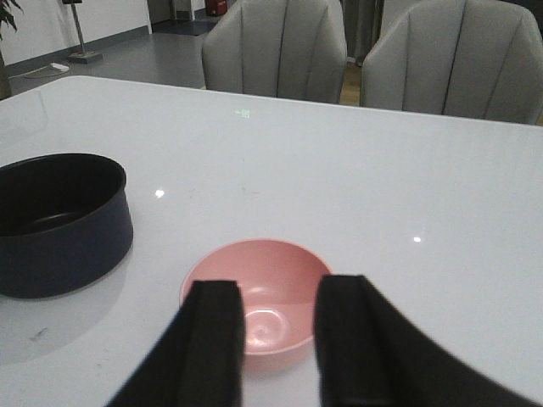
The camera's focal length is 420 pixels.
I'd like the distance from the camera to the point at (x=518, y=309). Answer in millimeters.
About 413 mm
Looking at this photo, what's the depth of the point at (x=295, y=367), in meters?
About 0.359 m
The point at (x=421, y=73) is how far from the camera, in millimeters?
About 1220 mm
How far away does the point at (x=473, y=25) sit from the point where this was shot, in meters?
About 1.161 m
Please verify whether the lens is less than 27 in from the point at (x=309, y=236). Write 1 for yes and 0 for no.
1
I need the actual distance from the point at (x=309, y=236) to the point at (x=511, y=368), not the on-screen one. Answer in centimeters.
About 24.0 cm
